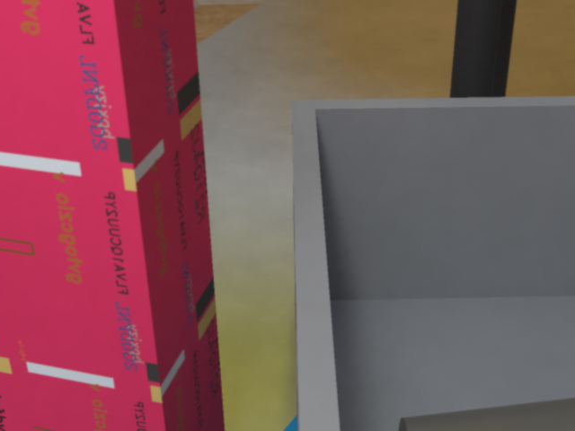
Q: By what amount is the spot at pixel [340, 393] deeper than the spot at pixel [8, 428]?
[A] 0.097 metres [B] 0.052 metres [C] 0.015 metres [D] 0.028 metres
A: A
Q: For my depth test, please say which of the spot at pixel [371, 181] and the spot at pixel [268, 32] is the farther object.
[A] the spot at pixel [268, 32] [B] the spot at pixel [371, 181]
A: A
Q: What's the camera depth reading for the spot at pixel [192, 156]?
[A] 0.298 metres [B] 0.466 metres
A: A
Q: So how far away from us is the spot at pixel [566, 372] in this picture?
[A] 0.245 metres [B] 0.439 metres
A: B
